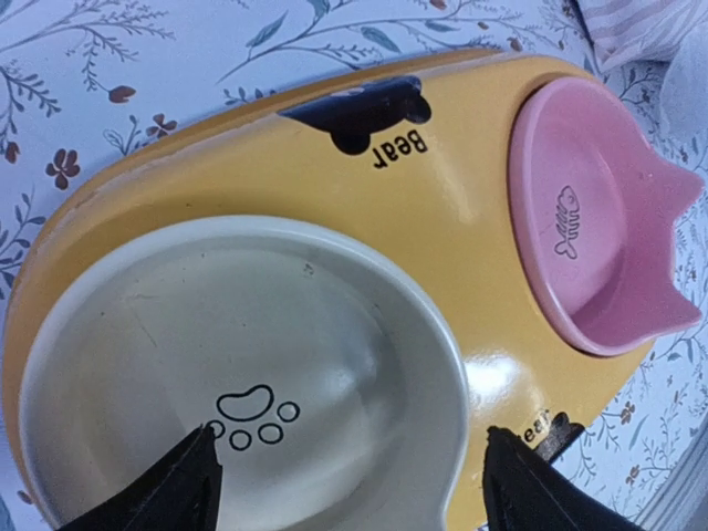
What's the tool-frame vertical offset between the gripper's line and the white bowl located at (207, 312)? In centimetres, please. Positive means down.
-2.9
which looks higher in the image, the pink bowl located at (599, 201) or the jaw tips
the pink bowl located at (599, 201)
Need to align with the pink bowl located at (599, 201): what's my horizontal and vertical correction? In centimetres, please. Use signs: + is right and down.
+13.5, -4.1
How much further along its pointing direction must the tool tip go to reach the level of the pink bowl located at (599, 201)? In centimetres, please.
10.9
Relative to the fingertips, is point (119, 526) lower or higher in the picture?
lower
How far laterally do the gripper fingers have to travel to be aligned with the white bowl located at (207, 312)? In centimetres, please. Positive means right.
-4.2
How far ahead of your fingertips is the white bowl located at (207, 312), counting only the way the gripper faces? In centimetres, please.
2.5
